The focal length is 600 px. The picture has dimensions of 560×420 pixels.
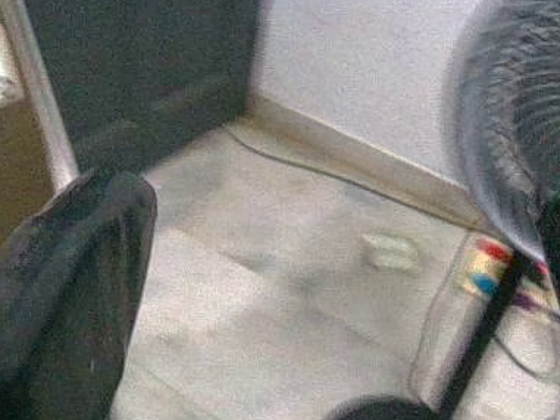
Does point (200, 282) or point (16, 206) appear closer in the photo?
point (16, 206)

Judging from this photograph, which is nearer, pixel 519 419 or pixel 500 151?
pixel 500 151

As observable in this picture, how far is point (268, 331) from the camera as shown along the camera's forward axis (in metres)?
1.07

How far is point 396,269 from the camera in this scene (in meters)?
1.24

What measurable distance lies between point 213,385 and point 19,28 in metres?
0.72

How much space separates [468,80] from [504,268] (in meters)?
0.27

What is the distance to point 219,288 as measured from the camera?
3.705 ft

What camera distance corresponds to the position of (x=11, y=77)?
1.250ft

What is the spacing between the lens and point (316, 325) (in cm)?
110.0

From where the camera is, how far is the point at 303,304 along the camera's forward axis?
44.57 inches

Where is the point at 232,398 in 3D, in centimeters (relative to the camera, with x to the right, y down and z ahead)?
(-7.3, 29.4, 96.6)

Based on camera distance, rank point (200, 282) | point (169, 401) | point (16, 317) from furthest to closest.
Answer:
point (200, 282) > point (169, 401) > point (16, 317)

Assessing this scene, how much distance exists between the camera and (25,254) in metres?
0.07

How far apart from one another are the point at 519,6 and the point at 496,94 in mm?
66

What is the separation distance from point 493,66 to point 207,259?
824 millimetres

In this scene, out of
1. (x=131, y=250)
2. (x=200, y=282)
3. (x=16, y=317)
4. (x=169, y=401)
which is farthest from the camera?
(x=200, y=282)

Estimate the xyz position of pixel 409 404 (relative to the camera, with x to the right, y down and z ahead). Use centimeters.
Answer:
(20.7, 31.1, 97.8)

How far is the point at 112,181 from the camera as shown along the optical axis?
90 millimetres

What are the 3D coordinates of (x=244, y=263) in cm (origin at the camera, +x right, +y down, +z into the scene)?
(-6.9, 10.3, 119.0)

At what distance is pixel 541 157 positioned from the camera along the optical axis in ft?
1.50

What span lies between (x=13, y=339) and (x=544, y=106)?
45.1 cm

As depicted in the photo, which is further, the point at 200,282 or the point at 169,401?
the point at 200,282
